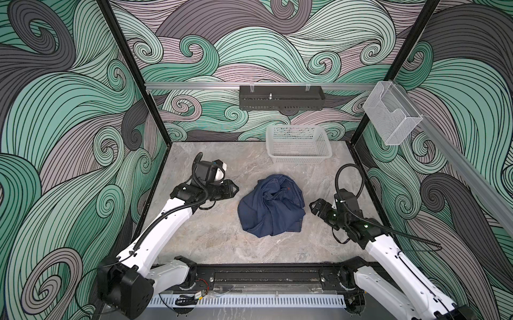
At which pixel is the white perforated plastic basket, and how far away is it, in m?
(286, 143), 1.239 m
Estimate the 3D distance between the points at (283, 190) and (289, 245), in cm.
24.3
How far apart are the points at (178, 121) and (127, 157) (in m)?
0.387
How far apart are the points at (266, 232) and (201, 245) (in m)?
0.287
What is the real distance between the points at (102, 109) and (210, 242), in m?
0.682
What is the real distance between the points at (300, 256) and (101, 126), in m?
0.939
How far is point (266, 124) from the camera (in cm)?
120.9
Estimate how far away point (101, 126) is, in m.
0.730
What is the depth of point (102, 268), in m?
0.391
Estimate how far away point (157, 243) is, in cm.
43.7
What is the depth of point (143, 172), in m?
1.011
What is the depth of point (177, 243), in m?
0.841
